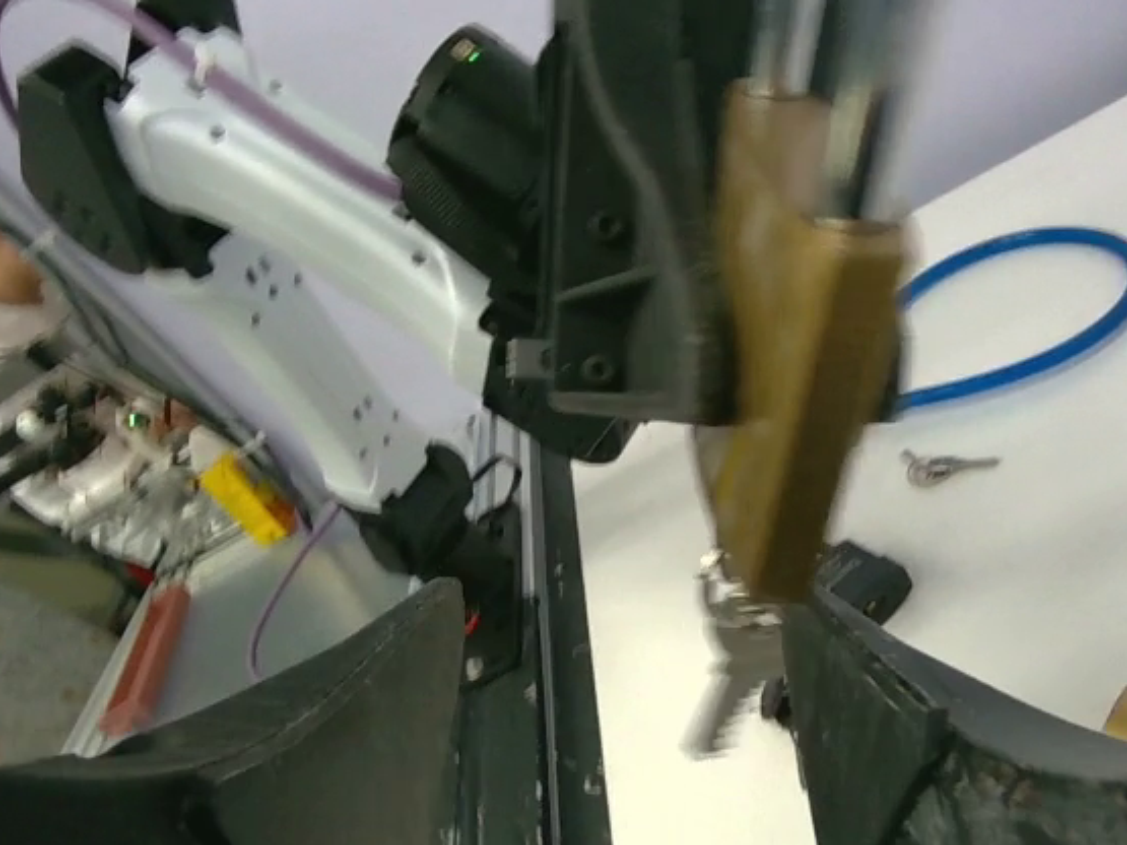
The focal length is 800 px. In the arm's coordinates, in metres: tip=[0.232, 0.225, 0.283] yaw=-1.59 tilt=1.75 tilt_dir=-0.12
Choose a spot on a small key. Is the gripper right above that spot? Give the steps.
Small key: at (929, 472)
Where the gripper would land: below the image
Error right in the image ≈ 0.077 m
Error up in the image ≈ 0.300 m
Image right, in the arm's axes = (cos(yaw), sin(yaw)) = (cos(-1.59), sin(-1.59)) = (-0.019, -1.000)
Image up, in the arm's axes = (-sin(yaw), cos(yaw)) = (1.000, -0.019)
Move = error right × image right + error up × image up = 0.077 × (-0.019, -1.000) + 0.300 × (1.000, -0.019) = (0.299, -0.083) m
Goal = tip + move = (0.232, 0.225) + (0.299, -0.083) = (0.531, 0.142) m
Distance to move = √(0.299² + (-0.083)²) = 0.310 m
Lined up (within 0.02 m)? 0.310 ≥ 0.02, so no
